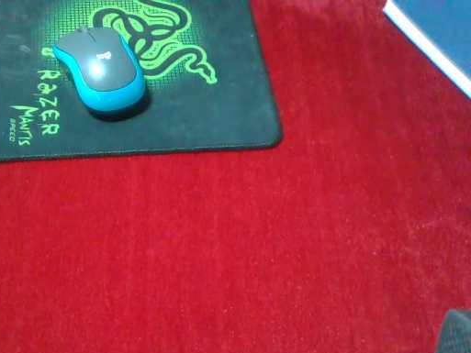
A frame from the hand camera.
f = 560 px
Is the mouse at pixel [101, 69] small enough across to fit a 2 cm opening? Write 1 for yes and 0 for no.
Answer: 0
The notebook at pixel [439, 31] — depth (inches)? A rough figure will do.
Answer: Roughly 19 in from the viewpoint.
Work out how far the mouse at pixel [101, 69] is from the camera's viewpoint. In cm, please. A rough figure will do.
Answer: Looks like 43 cm.
